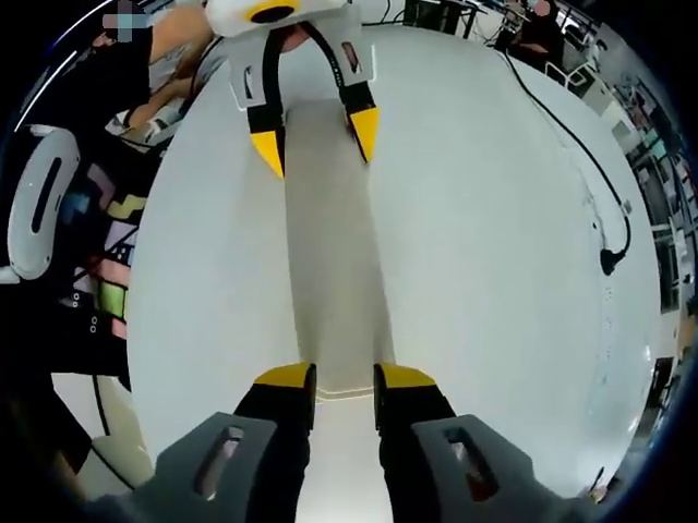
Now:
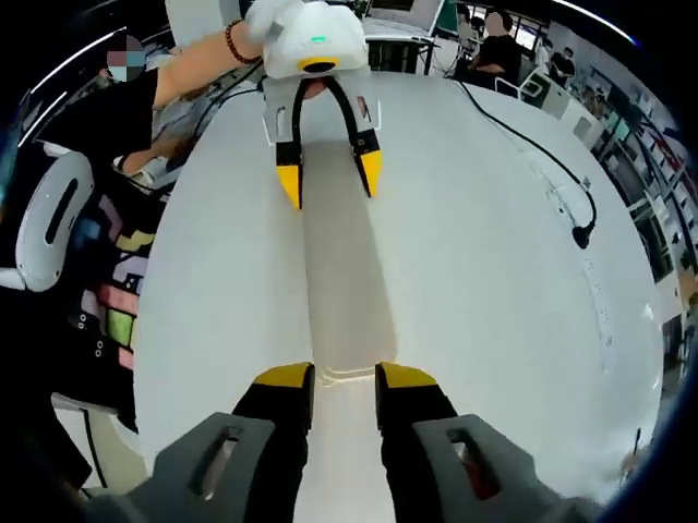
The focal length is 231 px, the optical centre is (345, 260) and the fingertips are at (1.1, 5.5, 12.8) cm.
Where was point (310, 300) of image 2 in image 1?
[293, 284]
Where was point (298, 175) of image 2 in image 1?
[277, 142]
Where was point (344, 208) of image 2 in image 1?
[334, 176]
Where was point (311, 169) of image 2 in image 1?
[296, 134]
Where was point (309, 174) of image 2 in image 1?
[293, 140]
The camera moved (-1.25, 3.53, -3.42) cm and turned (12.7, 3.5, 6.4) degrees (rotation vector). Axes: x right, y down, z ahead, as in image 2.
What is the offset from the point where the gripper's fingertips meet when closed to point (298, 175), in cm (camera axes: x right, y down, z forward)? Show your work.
Match in image 1: (277, 142)
Lens distortion: too large to triangulate
Depth by eye ~ 19.9 cm
Right of the camera ~ -4.4 cm
Down from the camera ~ -7.8 cm
From the fingertips = (right, down, depth) - fingertips = (-4.4, -7.8, 19.9) - (1.1, 5.5, 12.8) = (-5.5, -13.3, 7.1) cm
Between the fingers? no
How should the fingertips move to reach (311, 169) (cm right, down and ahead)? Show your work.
Match in image 1: (296, 134)
Lens distortion: too large to triangulate
Depth by eye ~ 22.8 cm
Right of the camera ~ -3.6 cm
Down from the camera ~ -9.6 cm
From the fingertips = (right, down, depth) - fingertips = (-3.6, -9.6, 22.8) - (1.1, 5.5, 12.8) = (-4.7, -15.1, 10.0) cm
Between the fingers? no
